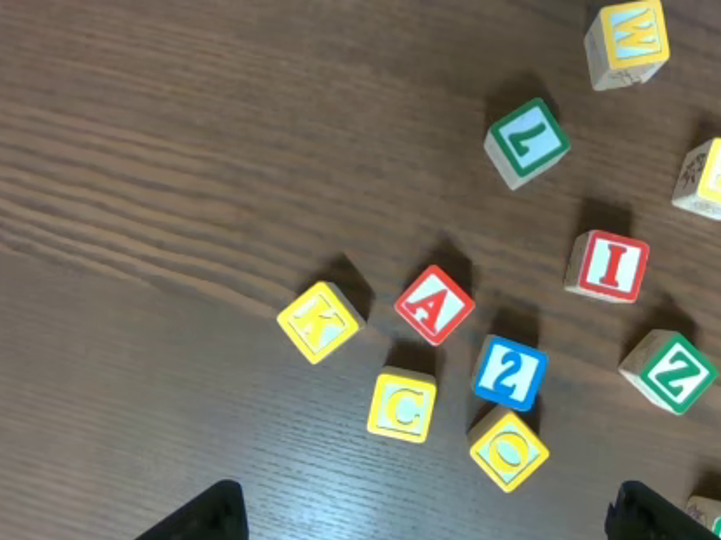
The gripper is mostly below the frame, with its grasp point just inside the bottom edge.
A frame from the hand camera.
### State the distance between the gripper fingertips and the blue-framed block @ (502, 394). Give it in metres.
0.186 metres

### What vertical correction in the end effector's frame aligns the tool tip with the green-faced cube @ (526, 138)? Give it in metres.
0.028 metres up

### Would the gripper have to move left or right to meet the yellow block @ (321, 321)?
Left

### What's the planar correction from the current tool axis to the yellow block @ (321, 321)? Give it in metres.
0.049 metres left and 0.053 metres down

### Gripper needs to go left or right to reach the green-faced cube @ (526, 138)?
Right

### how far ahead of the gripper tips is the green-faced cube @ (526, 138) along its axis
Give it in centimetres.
21.3 centimetres

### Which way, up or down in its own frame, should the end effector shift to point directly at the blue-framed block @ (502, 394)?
Down

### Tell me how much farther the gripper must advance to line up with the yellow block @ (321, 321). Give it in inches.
6.9 inches

